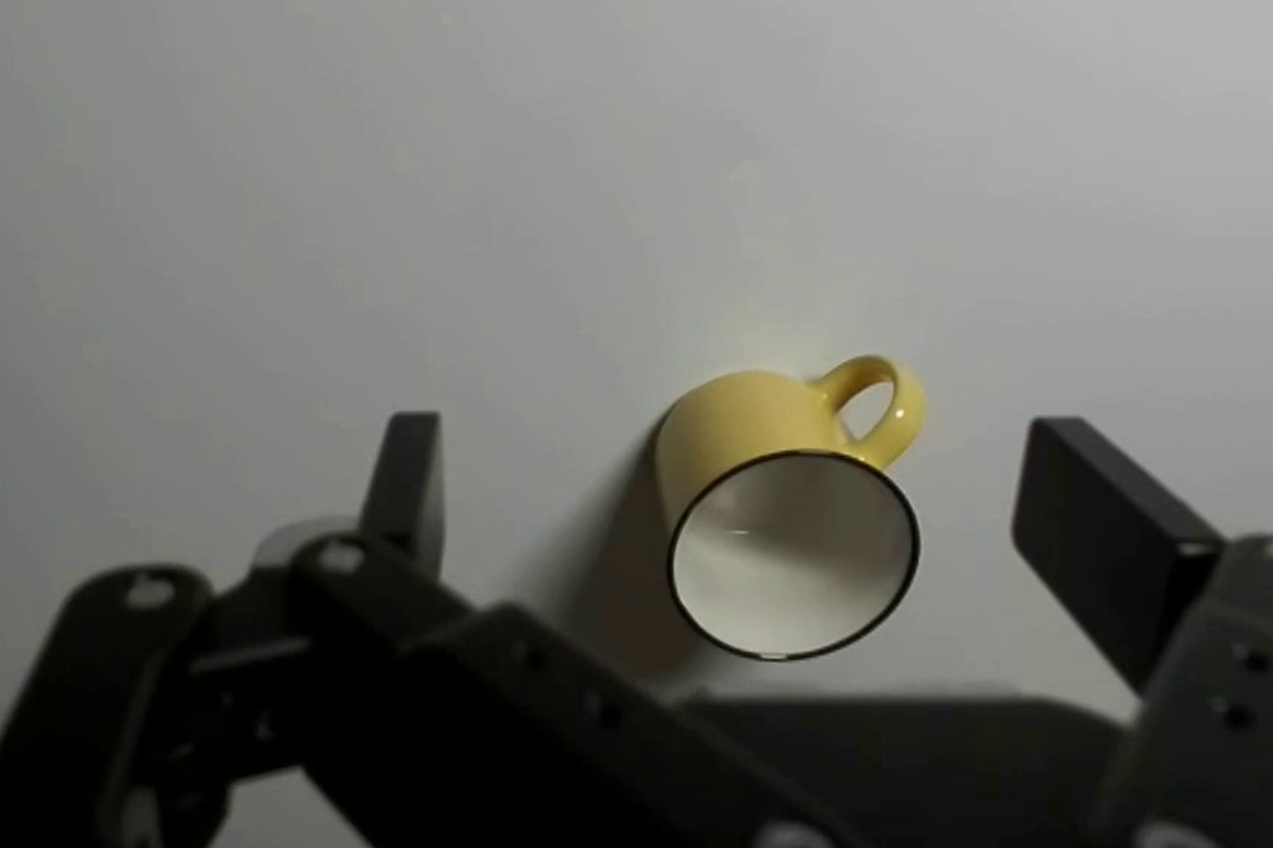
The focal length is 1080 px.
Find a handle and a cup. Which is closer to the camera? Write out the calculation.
Handle: pixel (865, 372), depth ≈ 43.9 cm
Cup: pixel (794, 551), depth ≈ 48.4 cm
Depths: 43.9 < 48.4
Closer to the camera: handle
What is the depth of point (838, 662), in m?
0.543
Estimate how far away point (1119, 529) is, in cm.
13.4
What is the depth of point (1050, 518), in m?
0.151
